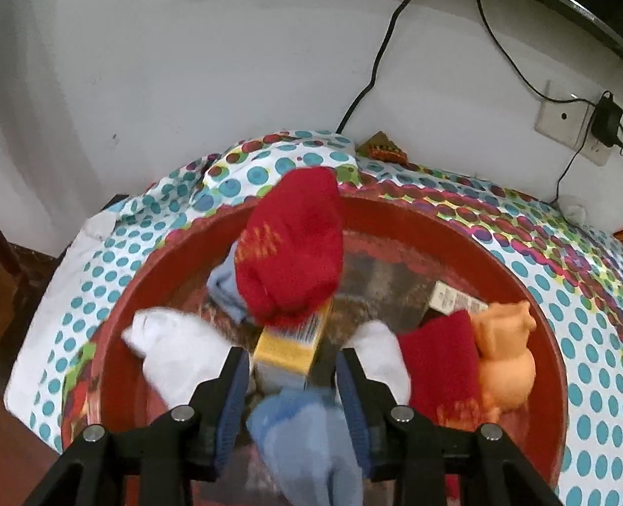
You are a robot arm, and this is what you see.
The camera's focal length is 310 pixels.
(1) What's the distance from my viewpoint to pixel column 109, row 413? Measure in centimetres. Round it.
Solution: 13 centimetres
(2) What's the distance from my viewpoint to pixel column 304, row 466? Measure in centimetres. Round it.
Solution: 11 centimetres
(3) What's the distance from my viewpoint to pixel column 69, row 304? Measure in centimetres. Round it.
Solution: 37 centimetres
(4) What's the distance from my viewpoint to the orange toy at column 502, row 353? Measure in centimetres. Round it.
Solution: 16 centimetres
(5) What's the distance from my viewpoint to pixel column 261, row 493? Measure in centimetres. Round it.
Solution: 13 centimetres
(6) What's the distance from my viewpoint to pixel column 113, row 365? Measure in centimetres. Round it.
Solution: 15 centimetres
